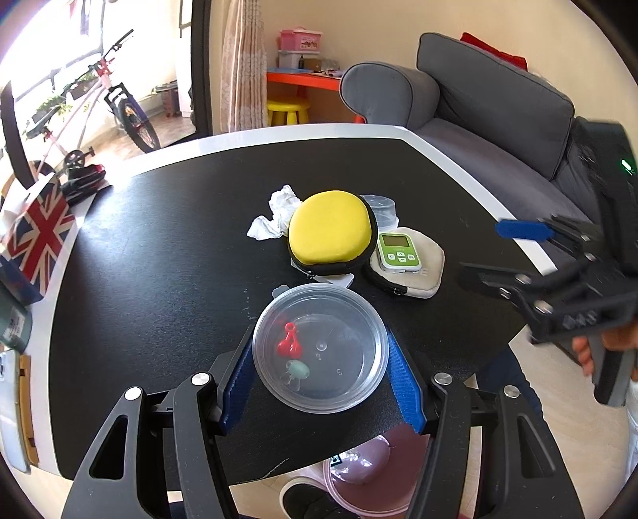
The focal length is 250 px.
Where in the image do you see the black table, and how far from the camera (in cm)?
[160,256], 21.5 cm

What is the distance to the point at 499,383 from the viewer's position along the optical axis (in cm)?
38.4

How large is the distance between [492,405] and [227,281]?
208 millimetres

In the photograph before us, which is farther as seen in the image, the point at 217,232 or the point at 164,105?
the point at 164,105

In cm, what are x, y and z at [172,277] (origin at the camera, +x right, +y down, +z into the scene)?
(-14.1, 0.6, 20.2)

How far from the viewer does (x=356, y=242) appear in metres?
0.18

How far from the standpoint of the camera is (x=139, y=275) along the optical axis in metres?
0.20

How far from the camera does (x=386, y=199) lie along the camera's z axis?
25.2cm

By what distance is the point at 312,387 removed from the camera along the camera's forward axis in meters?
0.09

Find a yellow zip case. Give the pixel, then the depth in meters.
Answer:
(331, 234), 0.188 meters

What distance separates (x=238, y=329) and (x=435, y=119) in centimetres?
107.0

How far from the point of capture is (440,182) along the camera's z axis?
14.62 inches

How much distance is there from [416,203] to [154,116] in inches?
108.39

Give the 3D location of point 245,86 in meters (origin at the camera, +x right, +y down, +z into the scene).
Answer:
(-0.392, -0.949, 0.950)

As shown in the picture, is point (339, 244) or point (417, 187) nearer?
point (339, 244)

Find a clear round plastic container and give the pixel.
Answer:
[321,347]

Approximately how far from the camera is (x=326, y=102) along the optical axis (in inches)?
51.83

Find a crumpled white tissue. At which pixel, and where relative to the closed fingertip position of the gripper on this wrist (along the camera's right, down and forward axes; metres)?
(275, 218), offset (-0.043, -0.084, 0.089)

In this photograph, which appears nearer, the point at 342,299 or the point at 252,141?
the point at 342,299

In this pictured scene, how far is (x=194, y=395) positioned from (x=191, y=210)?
25.6cm

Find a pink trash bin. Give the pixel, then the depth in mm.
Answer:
(371, 479), 412 mm

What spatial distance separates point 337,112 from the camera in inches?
52.57
